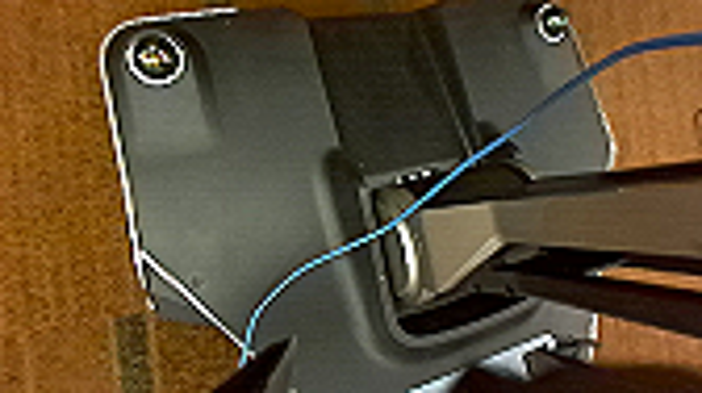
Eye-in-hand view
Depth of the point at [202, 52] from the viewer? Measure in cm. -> 40
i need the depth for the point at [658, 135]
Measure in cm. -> 101
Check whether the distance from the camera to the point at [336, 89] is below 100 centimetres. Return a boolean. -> True
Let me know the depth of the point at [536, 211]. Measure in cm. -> 23
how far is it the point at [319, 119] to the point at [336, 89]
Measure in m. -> 0.07
